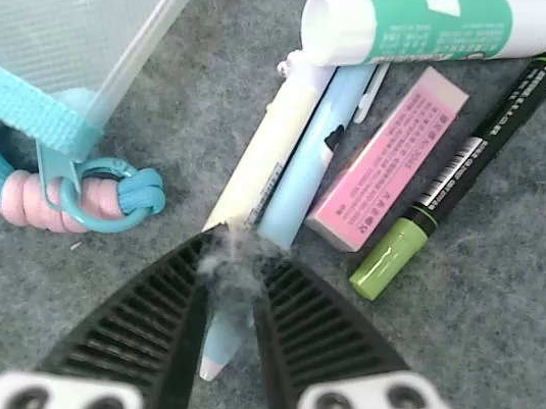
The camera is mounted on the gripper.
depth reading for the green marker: 0.143 m
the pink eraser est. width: 0.016 m
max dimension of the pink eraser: 0.060 m
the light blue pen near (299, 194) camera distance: 0.136 m
